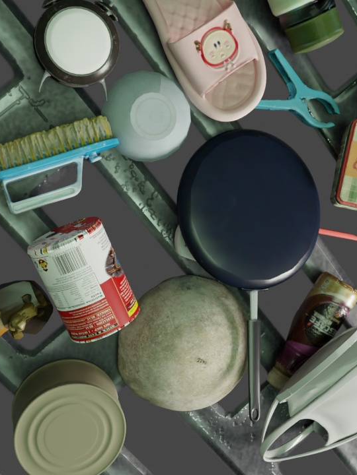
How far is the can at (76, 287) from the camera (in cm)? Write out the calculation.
Edge pixels: (60, 226), (110, 335)
Physical size ≈ 13.5 cm
Apparent size = √((110 − 60)² + (335 − 226)²) = 120 px
Focal length ≈ 610 px
Distance = focal length × physical size / apparent size = 610 × 13.5 / 120 = 68.6 cm
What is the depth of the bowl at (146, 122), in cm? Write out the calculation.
Edge pixels: (146, 70), (146, 162)
Physical size ≈ 10.5 cm
Apparent size = 162 − 70 = 92 px
Distance = focal length × physical size / apparent size = 610 × 10.5 / 92 = 69.6 cm
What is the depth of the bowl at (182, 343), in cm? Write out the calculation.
Edge pixels: (182, 275), (182, 411)
Physical size ≈ 16.9 cm
Apparent size = 411 − 275 = 136 px
Distance = focal length × physical size / apparent size = 610 × 16.9 / 136 = 75.8 cm
